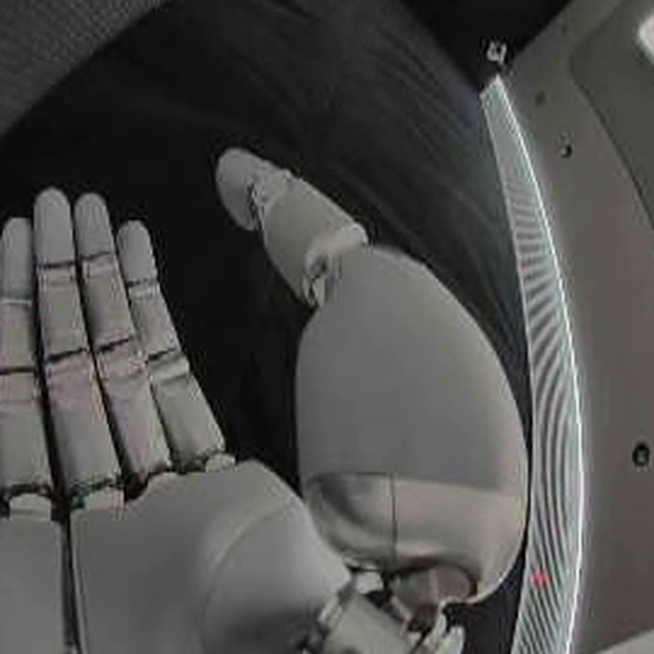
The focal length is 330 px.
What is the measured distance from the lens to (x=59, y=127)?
22.0 cm

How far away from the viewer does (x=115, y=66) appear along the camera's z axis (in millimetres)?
278

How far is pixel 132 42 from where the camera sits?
30.0 centimetres

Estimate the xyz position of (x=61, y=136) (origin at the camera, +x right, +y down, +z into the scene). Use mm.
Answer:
(-254, -149, 222)

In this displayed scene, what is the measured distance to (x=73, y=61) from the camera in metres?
0.219

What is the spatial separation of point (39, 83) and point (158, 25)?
22.8 centimetres

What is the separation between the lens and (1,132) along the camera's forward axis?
163 millimetres

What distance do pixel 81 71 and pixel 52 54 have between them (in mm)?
73

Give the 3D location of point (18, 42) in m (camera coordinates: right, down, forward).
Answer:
(-0.224, -0.174, 0.129)

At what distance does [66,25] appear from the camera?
0.570 ft

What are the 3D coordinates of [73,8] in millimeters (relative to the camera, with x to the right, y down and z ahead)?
(-212, -230, 170)

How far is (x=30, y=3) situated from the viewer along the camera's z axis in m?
0.118

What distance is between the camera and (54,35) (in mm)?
166

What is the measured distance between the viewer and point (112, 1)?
0.221m
